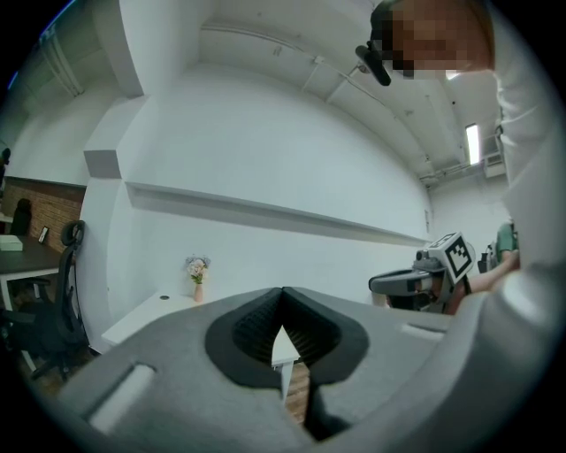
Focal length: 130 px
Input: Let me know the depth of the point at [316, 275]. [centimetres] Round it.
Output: about 117 cm
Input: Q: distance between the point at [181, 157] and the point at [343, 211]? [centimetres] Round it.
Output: about 138 cm
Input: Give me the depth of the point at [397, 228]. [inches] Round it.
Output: about 61 in
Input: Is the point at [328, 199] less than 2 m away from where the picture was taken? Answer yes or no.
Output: yes
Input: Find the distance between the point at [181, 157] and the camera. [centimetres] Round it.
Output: about 74 cm
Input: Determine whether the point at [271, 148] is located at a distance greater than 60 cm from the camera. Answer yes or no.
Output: yes
